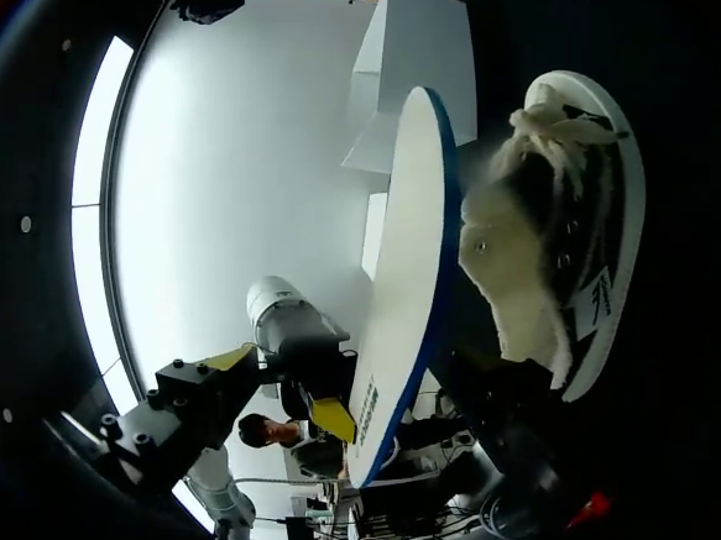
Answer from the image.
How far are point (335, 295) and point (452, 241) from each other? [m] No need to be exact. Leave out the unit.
1.59
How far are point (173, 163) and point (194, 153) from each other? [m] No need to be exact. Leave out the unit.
0.17
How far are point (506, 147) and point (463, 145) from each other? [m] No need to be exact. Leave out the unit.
0.22
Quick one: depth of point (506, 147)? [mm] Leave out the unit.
134
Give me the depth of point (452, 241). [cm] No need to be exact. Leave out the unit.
7
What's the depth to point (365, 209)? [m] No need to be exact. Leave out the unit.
1.51
